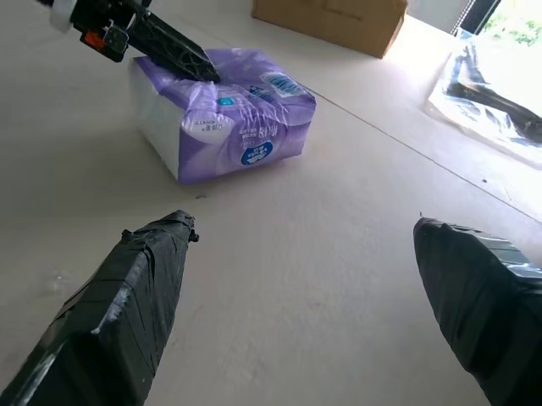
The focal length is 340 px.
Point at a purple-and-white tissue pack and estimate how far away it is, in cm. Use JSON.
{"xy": [212, 130], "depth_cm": 22.0}
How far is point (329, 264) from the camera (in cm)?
22.8
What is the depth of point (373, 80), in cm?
45.1
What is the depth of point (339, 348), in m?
0.19
